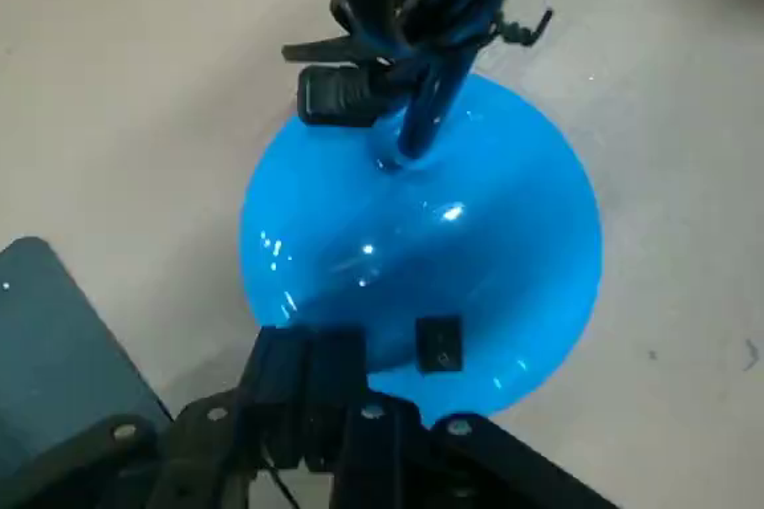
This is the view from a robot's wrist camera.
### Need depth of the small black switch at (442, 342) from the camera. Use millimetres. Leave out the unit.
166

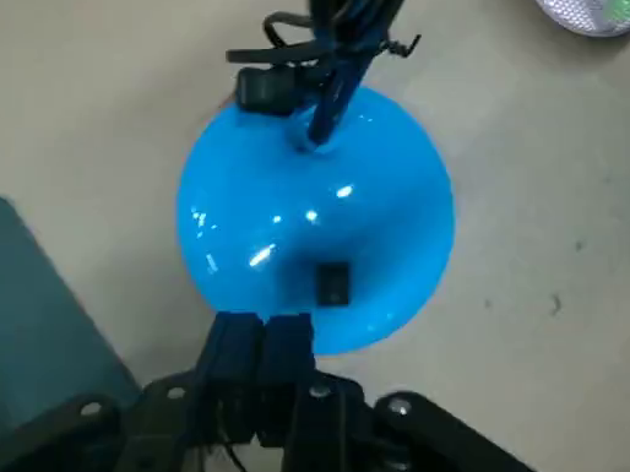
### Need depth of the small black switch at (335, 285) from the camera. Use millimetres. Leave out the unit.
204

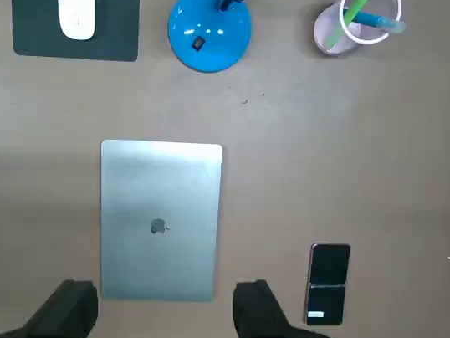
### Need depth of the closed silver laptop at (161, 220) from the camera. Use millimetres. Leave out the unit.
597

